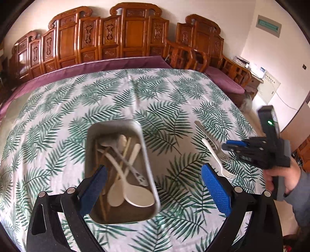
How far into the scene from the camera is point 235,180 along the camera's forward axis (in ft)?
0.838

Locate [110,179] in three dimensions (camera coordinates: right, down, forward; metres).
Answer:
(-0.093, 0.098, 0.224)

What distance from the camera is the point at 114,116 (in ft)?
1.101

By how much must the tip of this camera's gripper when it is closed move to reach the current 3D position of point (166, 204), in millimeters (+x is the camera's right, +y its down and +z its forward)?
(24, 112, 80)

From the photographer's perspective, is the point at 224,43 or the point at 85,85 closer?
the point at 85,85

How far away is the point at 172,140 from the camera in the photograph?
313mm

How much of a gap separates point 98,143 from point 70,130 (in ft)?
0.376

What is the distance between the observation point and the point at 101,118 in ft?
1.065

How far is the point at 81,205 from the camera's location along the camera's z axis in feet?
0.197

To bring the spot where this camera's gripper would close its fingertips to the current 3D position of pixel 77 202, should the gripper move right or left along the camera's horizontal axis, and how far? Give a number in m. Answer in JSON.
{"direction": "left", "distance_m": 0.053}

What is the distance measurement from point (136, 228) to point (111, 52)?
1.294 m

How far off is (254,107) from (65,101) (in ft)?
7.032

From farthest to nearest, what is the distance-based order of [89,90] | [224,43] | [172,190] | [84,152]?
[224,43] → [89,90] → [84,152] → [172,190]

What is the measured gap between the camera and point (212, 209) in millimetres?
207

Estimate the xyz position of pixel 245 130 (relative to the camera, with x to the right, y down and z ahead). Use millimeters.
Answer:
(383, -8, 396)

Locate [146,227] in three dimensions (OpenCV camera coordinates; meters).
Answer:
(-0.016, 0.182, 0.175)

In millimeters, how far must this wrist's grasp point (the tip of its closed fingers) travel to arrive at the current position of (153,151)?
155

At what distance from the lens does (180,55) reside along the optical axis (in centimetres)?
78.5

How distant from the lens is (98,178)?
9.5cm

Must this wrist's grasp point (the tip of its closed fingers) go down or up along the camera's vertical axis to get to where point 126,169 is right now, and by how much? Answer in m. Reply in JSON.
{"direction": "down", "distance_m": 0.044}

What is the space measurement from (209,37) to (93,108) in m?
1.535

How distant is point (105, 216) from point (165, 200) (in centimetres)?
12.7

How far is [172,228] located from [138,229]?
0.069 metres

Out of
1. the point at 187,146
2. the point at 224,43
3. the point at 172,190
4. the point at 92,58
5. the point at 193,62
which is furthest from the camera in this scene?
the point at 224,43

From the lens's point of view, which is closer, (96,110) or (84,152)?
(84,152)

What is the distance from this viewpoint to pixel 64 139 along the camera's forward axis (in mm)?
260

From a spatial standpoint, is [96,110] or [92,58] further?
[92,58]
